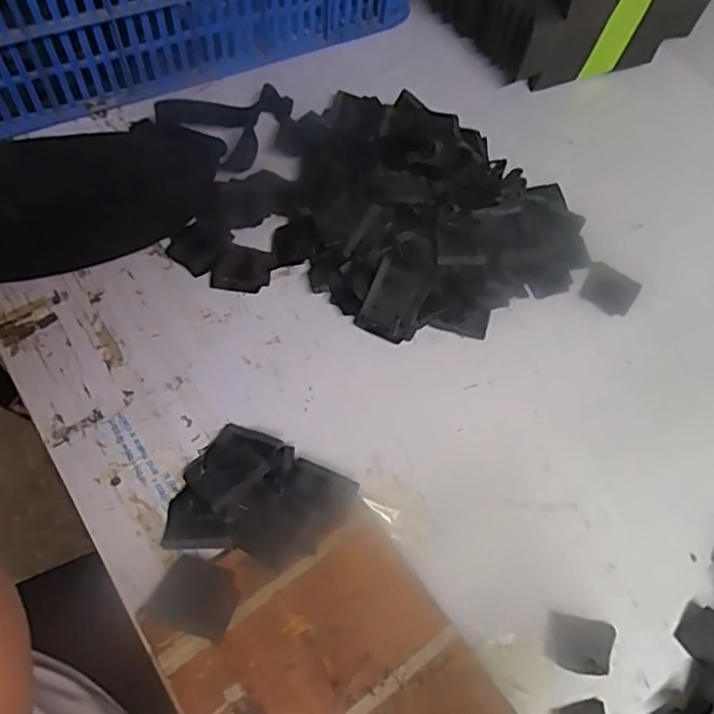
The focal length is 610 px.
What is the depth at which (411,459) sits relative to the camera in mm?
513

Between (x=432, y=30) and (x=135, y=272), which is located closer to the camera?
(x=135, y=272)

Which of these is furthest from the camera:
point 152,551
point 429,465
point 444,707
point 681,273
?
point 681,273

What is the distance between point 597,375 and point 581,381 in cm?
1.9

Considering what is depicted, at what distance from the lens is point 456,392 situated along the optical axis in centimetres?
54.4

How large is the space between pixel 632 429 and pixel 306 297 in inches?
12.66

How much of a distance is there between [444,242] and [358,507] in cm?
24.6

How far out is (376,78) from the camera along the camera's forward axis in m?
0.76

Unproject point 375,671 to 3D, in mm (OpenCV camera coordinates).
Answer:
(13, 217, 422)

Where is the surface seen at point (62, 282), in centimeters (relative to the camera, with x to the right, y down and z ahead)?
(-27.5, -6.9, 57.4)

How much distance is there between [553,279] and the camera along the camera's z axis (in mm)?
597

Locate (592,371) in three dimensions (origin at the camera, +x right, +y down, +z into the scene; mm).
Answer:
(221, 14, 569)

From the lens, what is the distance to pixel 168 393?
0.53 m

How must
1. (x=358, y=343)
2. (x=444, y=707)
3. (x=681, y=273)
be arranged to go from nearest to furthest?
1. (x=444, y=707)
2. (x=358, y=343)
3. (x=681, y=273)

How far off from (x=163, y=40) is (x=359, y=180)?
0.31 meters

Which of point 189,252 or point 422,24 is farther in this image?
point 422,24

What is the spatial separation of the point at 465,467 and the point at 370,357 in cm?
12.9

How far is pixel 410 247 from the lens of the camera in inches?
21.72

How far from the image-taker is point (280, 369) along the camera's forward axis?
54.6cm

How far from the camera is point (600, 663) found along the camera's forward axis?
17.15 inches

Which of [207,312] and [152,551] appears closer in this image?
[152,551]

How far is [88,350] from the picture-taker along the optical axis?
1.773ft

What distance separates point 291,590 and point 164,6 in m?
0.58
